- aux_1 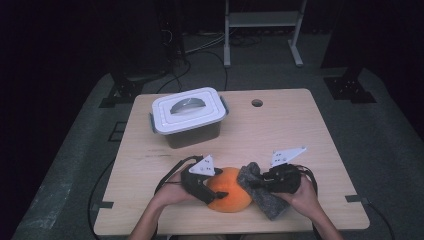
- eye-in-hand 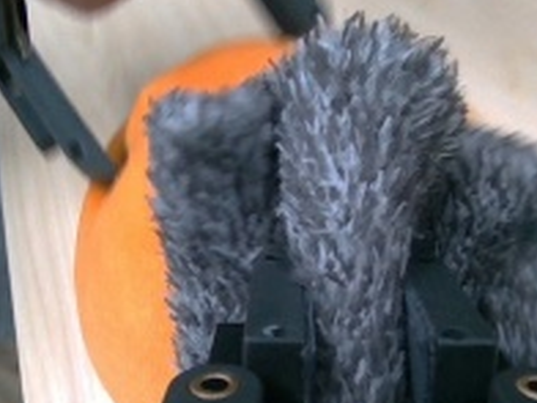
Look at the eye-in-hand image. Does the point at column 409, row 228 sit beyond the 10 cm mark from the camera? no
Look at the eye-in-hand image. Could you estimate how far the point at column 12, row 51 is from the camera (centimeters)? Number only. 14.9
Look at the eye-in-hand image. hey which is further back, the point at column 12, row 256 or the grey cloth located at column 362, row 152 point at column 12, row 256
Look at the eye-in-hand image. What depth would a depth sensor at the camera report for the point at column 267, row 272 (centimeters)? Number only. 8.7
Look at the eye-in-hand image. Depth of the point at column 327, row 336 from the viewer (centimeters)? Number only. 7.9
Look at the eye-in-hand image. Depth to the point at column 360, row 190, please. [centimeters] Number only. 8.1
